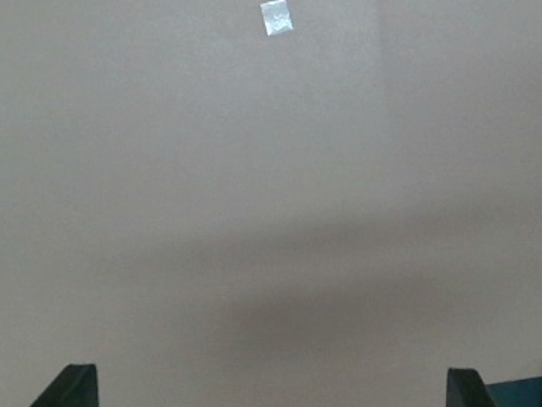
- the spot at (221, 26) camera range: 0.538 m
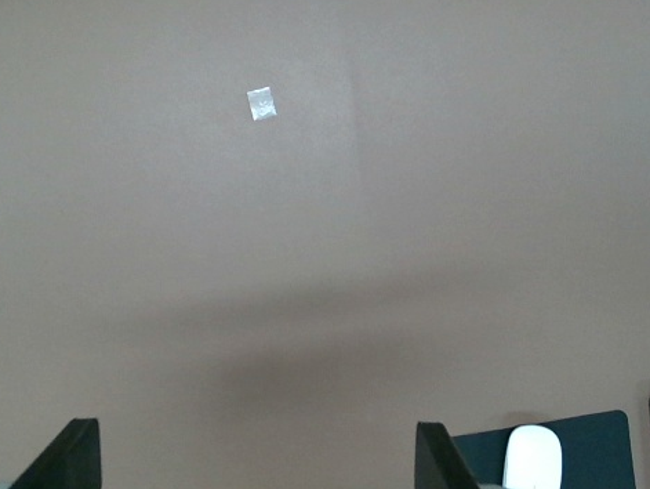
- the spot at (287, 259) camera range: 0.559 m
